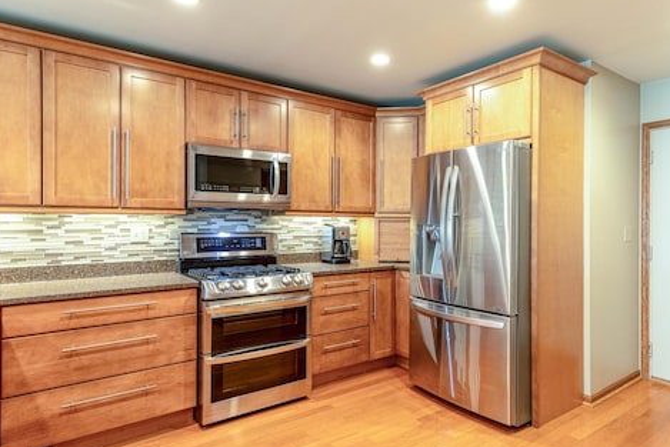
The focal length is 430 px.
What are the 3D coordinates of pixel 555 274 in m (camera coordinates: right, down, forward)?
(1.40, 0.33, 2.62)

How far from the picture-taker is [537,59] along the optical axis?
2.45 metres

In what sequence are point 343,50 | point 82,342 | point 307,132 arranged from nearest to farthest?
point 82,342 → point 343,50 → point 307,132

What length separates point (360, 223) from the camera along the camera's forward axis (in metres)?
4.10

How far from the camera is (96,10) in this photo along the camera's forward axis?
7.98 ft

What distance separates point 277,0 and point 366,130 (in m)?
1.74

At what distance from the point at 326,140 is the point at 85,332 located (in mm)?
2146

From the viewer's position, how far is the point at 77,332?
2.39 metres

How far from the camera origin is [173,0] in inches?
90.0

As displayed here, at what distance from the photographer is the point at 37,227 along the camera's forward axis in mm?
2812

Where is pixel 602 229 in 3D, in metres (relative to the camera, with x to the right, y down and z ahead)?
(1.91, 0.04, 2.90)

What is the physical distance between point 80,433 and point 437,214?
7.81ft

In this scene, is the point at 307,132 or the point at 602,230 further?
the point at 307,132

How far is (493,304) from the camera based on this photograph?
2.54 meters

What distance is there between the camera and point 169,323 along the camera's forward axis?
2.64 metres

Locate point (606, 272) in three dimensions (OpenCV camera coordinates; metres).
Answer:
(1.96, 0.35, 2.94)

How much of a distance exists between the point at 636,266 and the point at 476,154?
179 cm

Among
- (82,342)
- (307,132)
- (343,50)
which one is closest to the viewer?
(82,342)

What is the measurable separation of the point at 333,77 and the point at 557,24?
1672 millimetres

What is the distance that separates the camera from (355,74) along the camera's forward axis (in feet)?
10.9

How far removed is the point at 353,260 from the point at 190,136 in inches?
69.2

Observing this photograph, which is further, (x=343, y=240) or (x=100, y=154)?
(x=343, y=240)
